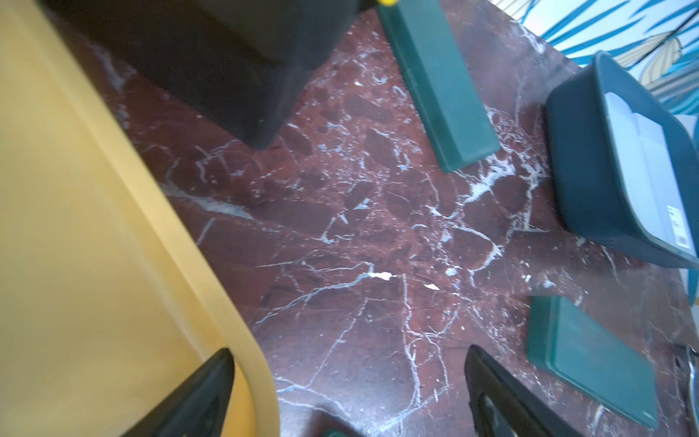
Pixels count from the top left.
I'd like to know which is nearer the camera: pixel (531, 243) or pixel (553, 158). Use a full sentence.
Of pixel (531, 243) and pixel (553, 158), the shallower in depth is pixel (531, 243).
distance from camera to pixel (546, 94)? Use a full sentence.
In camera coordinates, pixel (546, 94) has a depth of 396 mm.
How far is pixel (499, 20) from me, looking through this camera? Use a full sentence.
Pixel (499, 20) appears at a camera distance of 382 mm.
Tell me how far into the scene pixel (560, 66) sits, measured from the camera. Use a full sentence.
Seen from the camera, pixel (560, 66) lies at a depth of 446 mm.
